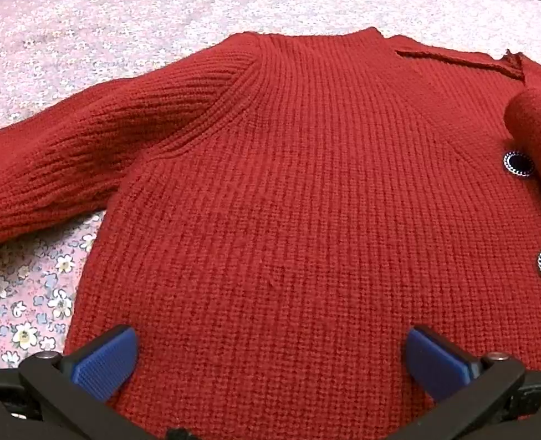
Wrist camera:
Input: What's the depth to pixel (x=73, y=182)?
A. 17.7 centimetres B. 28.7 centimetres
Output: A
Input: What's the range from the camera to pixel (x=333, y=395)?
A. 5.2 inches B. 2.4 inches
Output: A
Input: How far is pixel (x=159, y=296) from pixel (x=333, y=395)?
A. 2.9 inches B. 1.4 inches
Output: A
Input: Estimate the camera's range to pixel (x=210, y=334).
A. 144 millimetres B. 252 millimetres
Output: A
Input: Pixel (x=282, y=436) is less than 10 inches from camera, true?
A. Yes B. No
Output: A
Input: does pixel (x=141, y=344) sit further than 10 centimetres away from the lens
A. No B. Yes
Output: B
